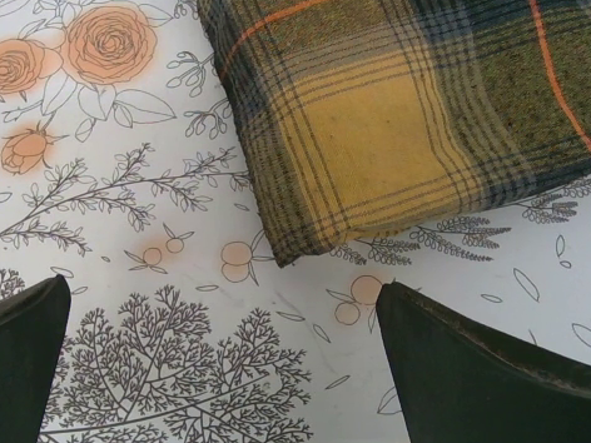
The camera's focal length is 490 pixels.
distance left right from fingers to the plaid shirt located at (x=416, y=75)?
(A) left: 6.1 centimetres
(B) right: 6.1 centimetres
B
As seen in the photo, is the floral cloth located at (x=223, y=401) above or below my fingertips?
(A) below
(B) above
A
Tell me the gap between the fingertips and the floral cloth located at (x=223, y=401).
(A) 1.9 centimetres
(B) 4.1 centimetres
B
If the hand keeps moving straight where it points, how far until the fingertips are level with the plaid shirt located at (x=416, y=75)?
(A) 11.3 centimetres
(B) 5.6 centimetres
B
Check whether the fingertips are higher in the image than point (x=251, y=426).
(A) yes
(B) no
A
